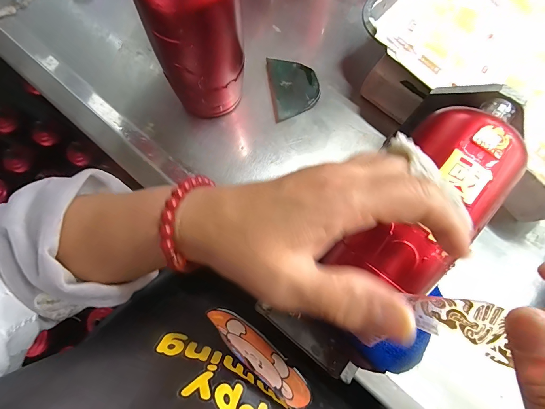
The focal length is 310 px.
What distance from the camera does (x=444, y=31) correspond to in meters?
0.349

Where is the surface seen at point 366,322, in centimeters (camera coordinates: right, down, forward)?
(3.9, 4.9, 12.8)

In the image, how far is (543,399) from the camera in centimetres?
11.3

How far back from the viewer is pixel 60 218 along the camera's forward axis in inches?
7.95

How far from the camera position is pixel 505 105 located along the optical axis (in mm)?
245

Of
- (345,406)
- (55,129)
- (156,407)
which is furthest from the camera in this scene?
(55,129)

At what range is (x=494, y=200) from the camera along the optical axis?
22.9cm

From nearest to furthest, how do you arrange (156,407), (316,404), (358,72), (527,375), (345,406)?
1. (527,375)
2. (156,407)
3. (316,404)
4. (345,406)
5. (358,72)

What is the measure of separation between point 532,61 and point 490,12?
0.241 ft

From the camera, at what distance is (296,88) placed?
1.223 feet

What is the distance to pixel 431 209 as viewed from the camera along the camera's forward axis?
0.452ft

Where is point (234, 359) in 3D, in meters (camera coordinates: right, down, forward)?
(-0.027, 0.111, 0.222)

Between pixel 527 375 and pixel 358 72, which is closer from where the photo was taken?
pixel 527 375

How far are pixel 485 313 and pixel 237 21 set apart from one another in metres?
0.284

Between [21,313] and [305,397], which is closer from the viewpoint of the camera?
[21,313]

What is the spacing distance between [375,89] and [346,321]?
0.994 ft

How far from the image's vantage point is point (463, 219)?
14.1 cm

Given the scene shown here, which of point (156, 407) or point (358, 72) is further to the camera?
point (358, 72)

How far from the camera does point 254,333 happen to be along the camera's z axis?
333 mm

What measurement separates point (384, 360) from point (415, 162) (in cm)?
18.4

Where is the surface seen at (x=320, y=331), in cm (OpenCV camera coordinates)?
(4.6, 12.1, 29.7)
